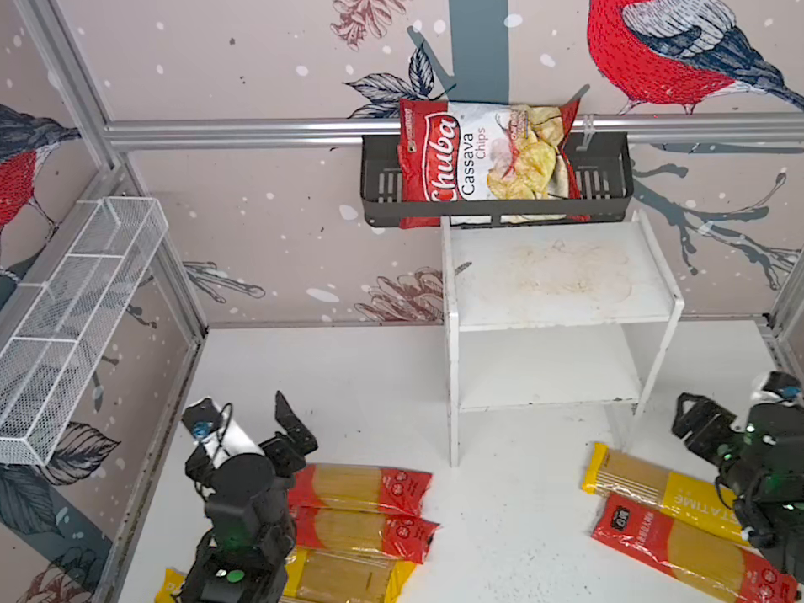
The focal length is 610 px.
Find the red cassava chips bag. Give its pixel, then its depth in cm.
(449, 150), 88.1 cm
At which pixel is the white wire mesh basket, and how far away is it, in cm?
(70, 317), 81.7 cm
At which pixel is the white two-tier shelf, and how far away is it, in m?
(574, 317), 0.782 m
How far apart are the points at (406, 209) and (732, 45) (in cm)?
52.7
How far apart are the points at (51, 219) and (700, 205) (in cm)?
103.5
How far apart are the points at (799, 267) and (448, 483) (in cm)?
79.8
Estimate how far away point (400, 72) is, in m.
0.914
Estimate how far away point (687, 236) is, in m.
1.140
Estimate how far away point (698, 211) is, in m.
1.099
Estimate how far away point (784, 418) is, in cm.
67.2
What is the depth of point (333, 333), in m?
1.264
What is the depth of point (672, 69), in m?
0.911
